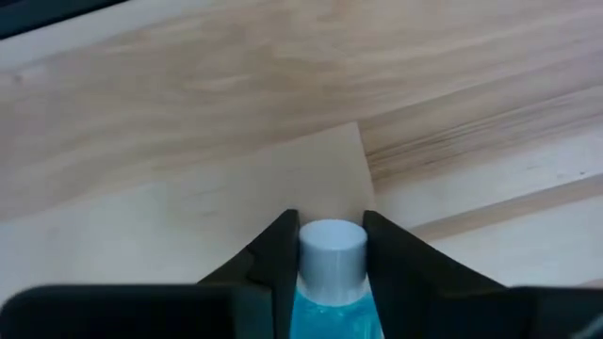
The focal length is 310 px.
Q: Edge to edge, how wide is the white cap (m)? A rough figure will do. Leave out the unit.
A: 0.02
